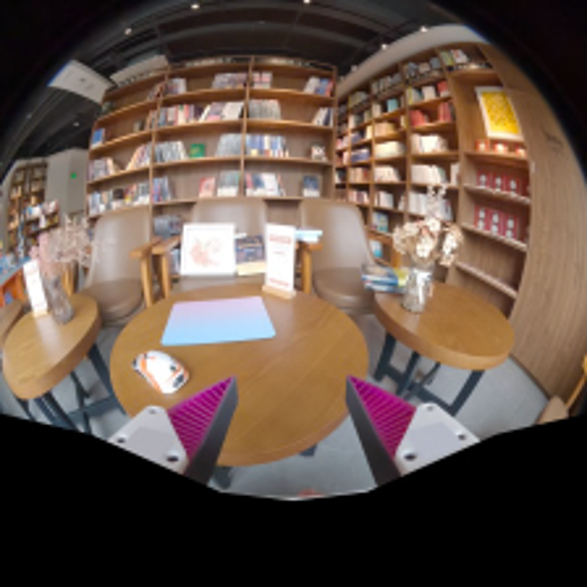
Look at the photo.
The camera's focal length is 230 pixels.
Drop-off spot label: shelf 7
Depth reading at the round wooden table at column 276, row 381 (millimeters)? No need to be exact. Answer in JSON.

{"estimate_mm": 372}

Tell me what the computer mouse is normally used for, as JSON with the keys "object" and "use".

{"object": "computer mouse", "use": "moving a pointer and clicking on a computer screen"}

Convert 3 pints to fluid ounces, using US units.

Three US pints equal 48 US fluid ounces.

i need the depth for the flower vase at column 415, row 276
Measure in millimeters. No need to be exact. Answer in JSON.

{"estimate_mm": 601}

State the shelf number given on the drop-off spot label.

The label gives shelf 7.

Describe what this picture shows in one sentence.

A gripper reaches toward a round wooden table holding a mouse and a pastel mat, with chairs, side tables with dried flowers and tall bookshelves around it.

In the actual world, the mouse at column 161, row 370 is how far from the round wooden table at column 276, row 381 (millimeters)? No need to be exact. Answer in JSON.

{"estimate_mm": 199}

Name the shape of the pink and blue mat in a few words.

A flat rectangle

